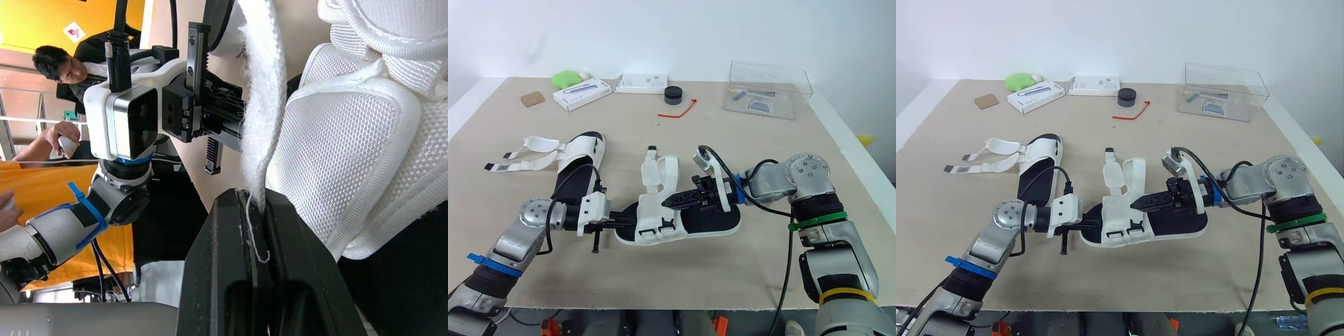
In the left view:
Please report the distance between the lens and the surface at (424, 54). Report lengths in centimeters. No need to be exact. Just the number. 9
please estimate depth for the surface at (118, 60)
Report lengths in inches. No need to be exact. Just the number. 7
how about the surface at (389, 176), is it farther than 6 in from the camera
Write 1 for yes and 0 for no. 0
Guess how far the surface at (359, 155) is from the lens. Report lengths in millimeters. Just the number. 108
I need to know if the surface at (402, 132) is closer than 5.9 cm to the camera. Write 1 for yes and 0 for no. 0
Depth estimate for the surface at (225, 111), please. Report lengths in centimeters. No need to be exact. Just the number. 19
